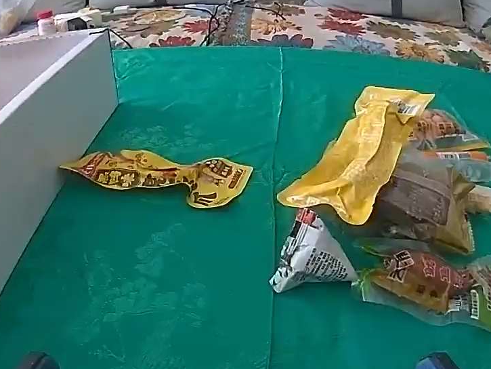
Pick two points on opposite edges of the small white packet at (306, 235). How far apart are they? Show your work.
Physical span ≈ 4.8 cm
Edges: (302, 207), (313, 281)
Apparent span = √((313 − 302)² + (281 − 207)²) = 75 px
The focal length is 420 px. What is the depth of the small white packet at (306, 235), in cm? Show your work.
Depth = focal length × physical span / apparent span = 420 × 4.8 / 75 = 26.9 cm
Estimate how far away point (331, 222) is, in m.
0.304
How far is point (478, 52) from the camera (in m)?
0.960
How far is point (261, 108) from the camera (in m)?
0.474
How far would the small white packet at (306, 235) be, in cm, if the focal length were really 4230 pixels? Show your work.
Depth = focal length × physical span / apparent span = 4230 × 4.8 / 75 = 270.7 cm
